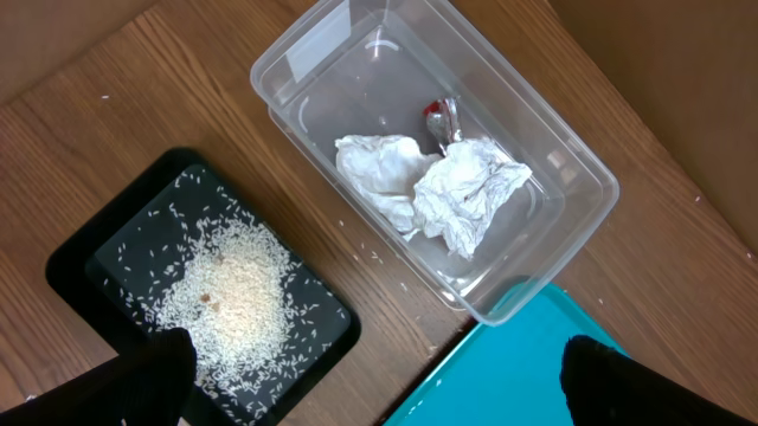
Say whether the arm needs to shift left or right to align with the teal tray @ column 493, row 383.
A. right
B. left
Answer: A
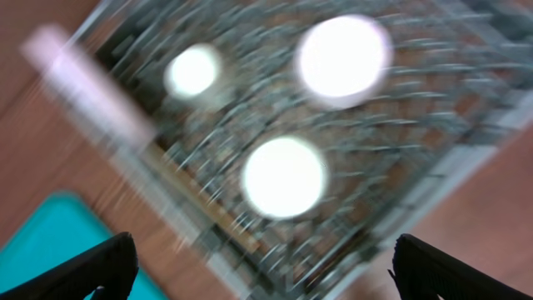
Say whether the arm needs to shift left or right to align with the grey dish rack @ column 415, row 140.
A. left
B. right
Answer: B
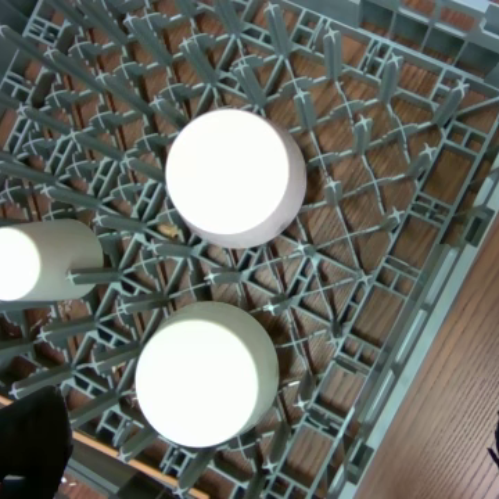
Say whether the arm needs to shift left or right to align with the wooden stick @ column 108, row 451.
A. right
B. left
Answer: B
